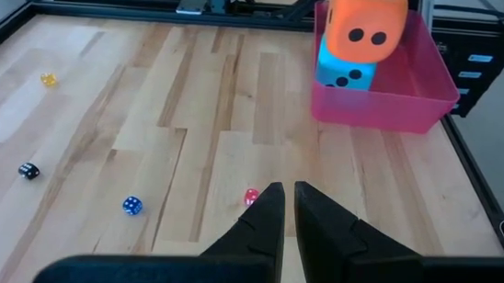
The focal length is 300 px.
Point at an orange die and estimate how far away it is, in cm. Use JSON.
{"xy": [367, 14], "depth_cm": 32.8}
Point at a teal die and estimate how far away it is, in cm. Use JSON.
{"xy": [338, 73], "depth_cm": 40.0}
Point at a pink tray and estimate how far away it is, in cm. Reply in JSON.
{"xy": [412, 110], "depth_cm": 37.6}
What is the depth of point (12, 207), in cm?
31.3
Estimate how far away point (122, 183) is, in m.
0.340
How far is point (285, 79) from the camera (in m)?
0.486
